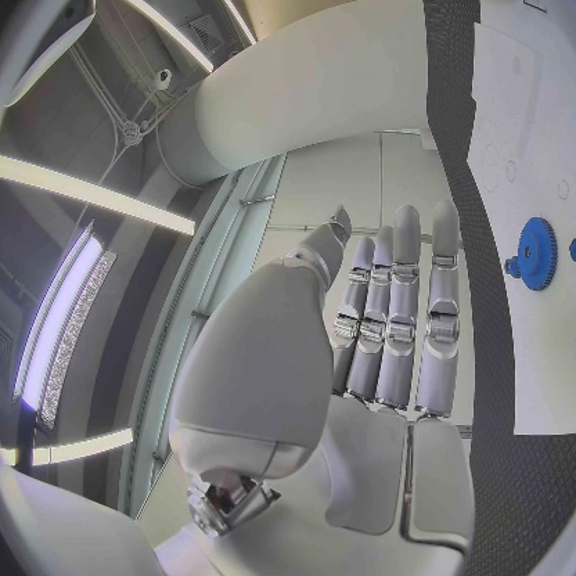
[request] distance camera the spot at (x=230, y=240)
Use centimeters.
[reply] 206.7 cm, roughly.
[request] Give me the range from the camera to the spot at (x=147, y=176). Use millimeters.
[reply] Around 1375 mm.
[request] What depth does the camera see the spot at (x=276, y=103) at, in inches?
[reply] Its depth is about 45.8 in.
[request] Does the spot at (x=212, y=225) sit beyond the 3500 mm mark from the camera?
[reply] no
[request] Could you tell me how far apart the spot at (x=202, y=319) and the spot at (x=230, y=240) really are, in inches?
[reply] Roughly 31.9 in.
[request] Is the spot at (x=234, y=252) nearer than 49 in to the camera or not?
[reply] no
